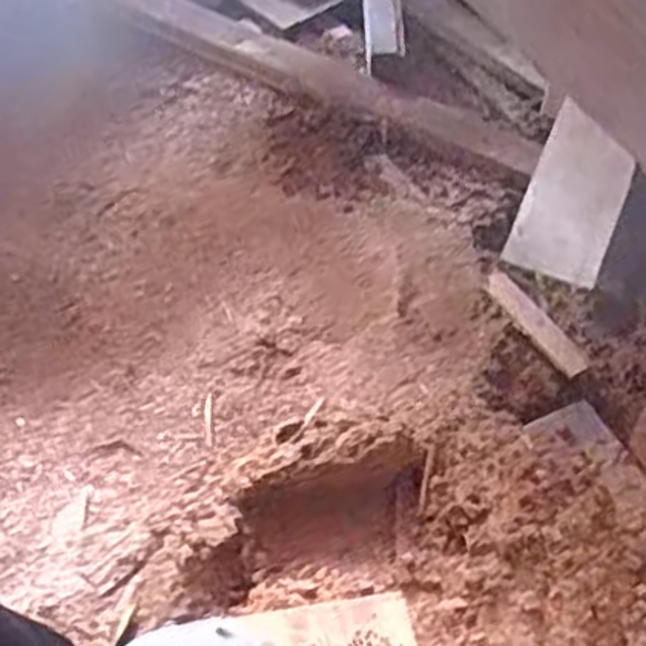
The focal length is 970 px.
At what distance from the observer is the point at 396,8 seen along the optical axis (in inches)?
42.10

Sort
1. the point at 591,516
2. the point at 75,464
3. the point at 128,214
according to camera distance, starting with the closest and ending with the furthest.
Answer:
the point at 591,516 < the point at 75,464 < the point at 128,214

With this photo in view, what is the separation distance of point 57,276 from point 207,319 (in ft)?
0.516

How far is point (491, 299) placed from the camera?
84.1cm

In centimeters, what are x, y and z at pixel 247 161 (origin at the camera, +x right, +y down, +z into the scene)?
(-7.5, -16.0, 97.3)

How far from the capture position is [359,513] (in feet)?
2.336

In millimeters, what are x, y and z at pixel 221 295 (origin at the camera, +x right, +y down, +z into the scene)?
(-90, -24, 867)

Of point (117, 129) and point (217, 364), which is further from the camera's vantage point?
point (117, 129)

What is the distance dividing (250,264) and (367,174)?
153mm

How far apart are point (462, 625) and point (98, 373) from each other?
0.367 m

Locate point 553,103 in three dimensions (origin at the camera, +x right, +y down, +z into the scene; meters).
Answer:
(0.219, -0.208, 0.931)

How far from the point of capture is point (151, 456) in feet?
2.526

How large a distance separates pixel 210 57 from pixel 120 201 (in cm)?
21.9

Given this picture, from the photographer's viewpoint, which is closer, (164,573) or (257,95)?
(164,573)

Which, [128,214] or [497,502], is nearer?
[497,502]

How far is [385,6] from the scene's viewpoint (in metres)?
1.095

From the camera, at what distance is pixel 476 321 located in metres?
0.831

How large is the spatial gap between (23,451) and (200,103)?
1.460ft

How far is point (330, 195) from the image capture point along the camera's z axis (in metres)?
0.926

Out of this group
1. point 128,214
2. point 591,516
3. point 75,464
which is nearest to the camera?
point 591,516

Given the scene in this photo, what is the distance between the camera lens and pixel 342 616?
626mm

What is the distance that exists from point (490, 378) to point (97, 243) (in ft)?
1.285

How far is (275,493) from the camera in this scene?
2.364 ft
